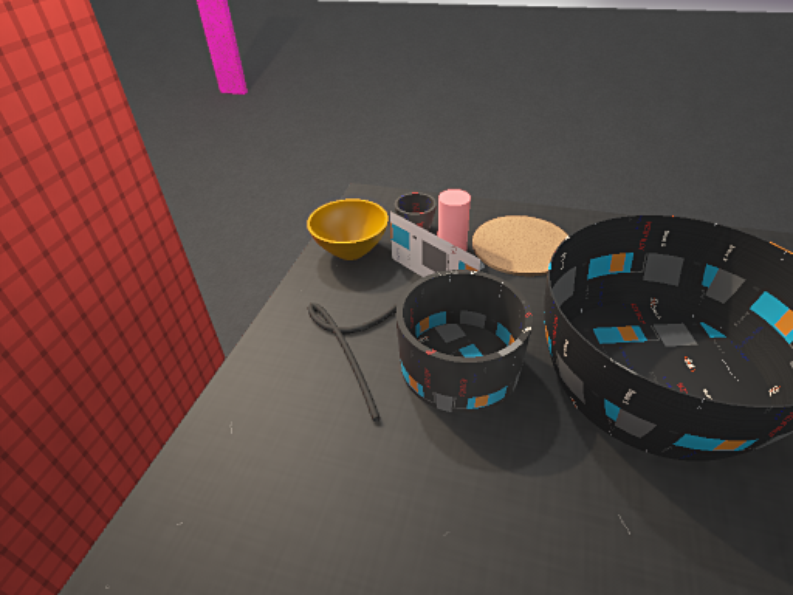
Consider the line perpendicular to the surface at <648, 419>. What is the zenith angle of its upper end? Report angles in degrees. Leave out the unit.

81

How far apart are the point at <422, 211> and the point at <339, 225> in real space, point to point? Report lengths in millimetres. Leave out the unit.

94

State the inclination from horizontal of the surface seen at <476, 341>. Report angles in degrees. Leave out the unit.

0

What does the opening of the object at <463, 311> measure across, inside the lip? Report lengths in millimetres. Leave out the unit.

91

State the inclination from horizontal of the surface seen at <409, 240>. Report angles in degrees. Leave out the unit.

90

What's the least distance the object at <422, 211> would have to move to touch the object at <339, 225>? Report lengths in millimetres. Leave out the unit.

17

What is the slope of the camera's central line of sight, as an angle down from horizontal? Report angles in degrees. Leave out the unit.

41

